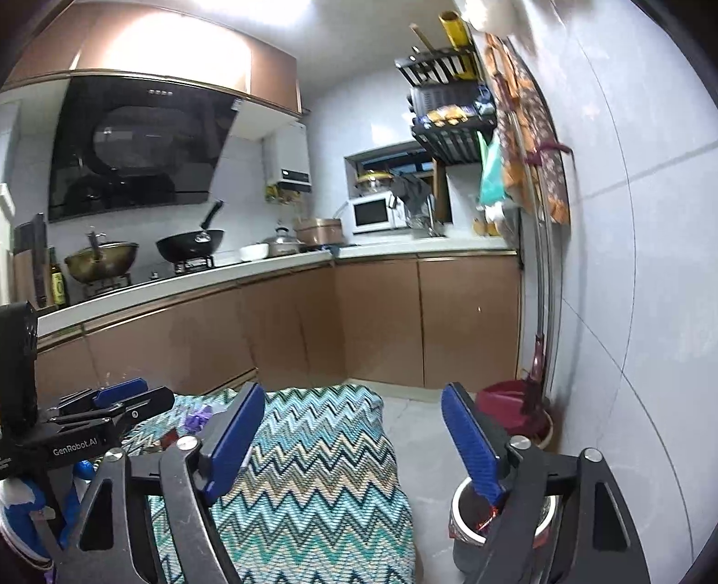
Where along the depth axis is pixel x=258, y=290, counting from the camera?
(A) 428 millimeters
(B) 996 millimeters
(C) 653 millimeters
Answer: (B) 996 millimeters
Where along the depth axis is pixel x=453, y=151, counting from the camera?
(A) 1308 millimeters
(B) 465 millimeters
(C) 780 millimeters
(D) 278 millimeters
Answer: (A) 1308 millimeters
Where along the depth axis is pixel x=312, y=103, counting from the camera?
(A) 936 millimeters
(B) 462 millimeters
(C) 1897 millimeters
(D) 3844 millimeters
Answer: (C) 1897 millimeters
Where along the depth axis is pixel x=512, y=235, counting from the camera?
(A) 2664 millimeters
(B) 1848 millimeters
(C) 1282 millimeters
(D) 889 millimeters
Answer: (D) 889 millimeters
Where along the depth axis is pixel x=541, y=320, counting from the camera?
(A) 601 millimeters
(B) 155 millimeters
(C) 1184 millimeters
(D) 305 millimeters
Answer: (A) 601 millimeters
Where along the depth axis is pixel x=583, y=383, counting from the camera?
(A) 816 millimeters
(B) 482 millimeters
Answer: (B) 482 millimeters
